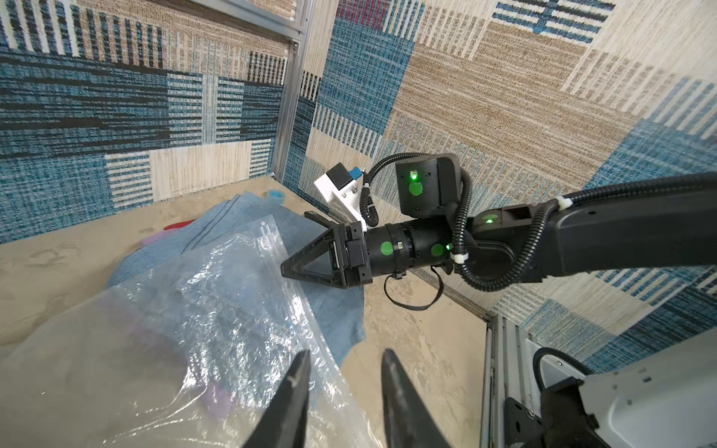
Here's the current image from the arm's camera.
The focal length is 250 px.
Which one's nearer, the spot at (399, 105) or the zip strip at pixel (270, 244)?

It's the zip strip at pixel (270, 244).

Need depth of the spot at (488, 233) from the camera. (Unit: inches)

I'd say 10.3 in.

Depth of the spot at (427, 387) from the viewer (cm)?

It's 40.1 cm away.

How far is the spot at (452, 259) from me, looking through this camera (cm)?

Somewhere near 28.1 cm.

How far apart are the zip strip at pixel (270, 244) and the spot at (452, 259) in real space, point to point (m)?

Around 0.223 m, point to point.

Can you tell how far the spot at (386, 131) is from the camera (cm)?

It's roughly 63.3 cm from the lens.

